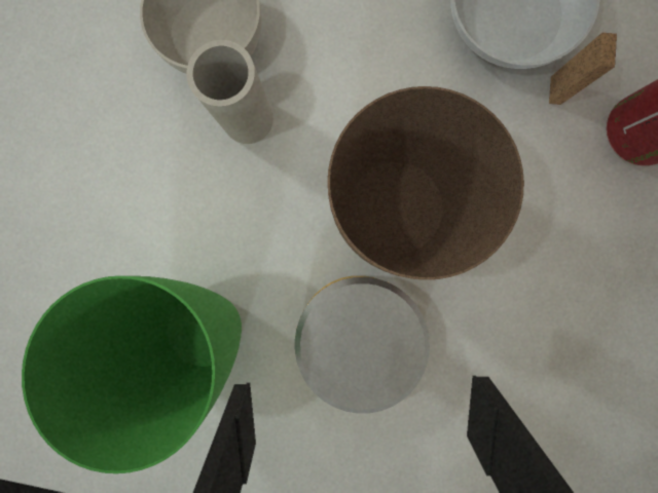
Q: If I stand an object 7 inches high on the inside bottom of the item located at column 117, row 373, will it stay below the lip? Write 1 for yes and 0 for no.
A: 0
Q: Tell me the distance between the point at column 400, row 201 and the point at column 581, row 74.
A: 5 inches
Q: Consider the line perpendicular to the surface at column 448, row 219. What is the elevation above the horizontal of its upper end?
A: 21°
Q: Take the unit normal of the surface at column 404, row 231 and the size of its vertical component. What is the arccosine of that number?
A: 0°
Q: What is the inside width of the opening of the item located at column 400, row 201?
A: 4 inches
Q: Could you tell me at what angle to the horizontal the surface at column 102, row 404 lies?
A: 83°
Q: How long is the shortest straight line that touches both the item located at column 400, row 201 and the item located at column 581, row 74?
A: 4 inches
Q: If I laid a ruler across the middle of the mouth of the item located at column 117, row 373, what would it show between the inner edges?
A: 3 inches
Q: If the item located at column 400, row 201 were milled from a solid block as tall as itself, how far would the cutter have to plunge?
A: 3 inches
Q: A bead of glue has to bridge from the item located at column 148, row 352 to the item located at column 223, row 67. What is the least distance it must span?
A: 4 inches
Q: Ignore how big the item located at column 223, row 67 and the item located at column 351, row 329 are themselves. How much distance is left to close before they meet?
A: 5 inches
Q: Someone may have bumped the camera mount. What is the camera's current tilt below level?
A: 87°
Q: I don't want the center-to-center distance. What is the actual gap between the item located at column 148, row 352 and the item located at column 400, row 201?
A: 3 inches
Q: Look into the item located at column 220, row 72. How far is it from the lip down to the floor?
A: 2 inches
